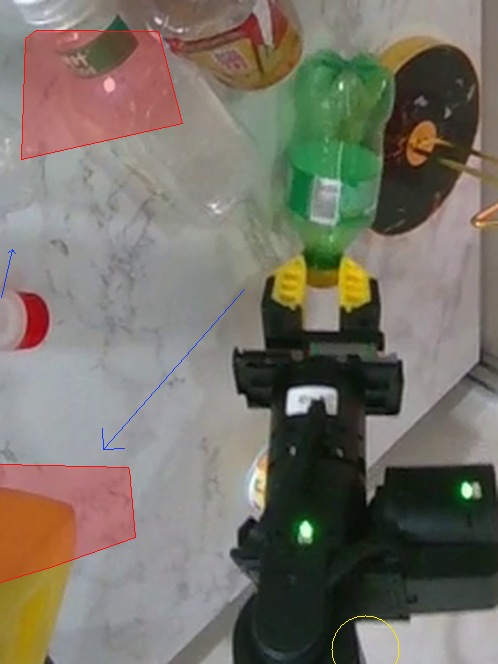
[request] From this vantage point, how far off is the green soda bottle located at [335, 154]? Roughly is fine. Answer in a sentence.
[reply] I'd say 50 cm.
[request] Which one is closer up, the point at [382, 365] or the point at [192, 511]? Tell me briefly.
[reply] Going with the point at [382, 365].
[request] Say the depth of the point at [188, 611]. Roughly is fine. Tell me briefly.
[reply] 72 cm or so.
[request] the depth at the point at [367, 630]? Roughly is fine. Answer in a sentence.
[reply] It's roughly 79 cm from the lens.
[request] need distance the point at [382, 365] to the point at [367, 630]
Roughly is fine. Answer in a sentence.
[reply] It's about 39 cm.
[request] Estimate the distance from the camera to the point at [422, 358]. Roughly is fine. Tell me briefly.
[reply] Close to 81 cm.
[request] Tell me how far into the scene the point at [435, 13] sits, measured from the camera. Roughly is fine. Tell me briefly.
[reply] Somewhere near 59 cm.
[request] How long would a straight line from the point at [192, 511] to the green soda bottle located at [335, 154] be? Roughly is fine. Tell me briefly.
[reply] Best guess: 31 cm.
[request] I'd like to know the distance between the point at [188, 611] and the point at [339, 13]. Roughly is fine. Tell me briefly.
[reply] About 49 cm apart.
